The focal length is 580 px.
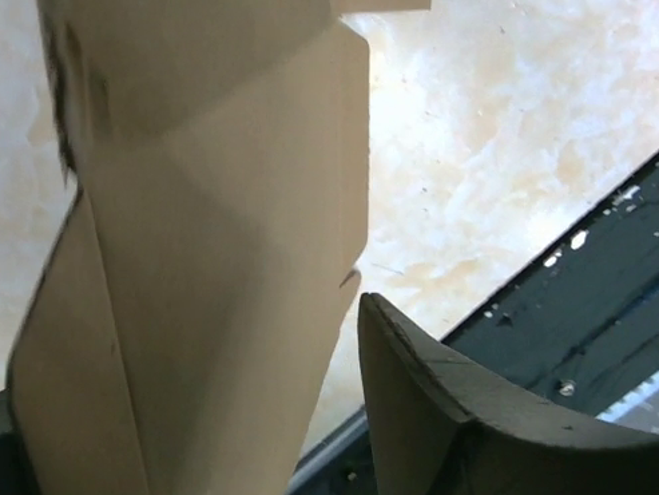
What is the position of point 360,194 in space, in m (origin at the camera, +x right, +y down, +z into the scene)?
(0.015, -0.027, 0.296)

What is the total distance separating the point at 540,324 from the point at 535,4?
17.9 centimetres

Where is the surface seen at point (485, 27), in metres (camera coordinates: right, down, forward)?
(0.071, -0.101, 0.272)

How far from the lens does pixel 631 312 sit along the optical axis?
0.353m

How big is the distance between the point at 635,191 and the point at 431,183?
0.110 metres

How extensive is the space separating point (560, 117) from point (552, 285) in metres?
0.098

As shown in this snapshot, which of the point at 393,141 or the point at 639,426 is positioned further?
the point at 639,426

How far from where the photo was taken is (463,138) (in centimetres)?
29.6

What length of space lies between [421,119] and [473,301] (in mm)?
115

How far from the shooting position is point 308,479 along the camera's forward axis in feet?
1.283

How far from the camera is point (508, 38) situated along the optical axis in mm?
275

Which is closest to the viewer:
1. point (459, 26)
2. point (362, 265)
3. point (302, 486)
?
point (459, 26)

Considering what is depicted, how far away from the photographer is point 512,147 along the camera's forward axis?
0.302 meters

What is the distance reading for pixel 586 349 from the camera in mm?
363

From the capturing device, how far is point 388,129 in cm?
28.9

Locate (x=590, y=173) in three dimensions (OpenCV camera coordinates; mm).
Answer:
(134, -39, 314)

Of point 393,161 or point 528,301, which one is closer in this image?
point 393,161

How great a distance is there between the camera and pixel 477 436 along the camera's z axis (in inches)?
2.72

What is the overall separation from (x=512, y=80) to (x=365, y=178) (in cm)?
8.3

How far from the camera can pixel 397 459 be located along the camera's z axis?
97 millimetres

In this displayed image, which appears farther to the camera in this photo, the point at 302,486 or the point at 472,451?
the point at 302,486

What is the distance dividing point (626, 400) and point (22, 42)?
1.316ft

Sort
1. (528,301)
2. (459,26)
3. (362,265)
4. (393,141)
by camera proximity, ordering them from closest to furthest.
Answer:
(459,26)
(393,141)
(362,265)
(528,301)
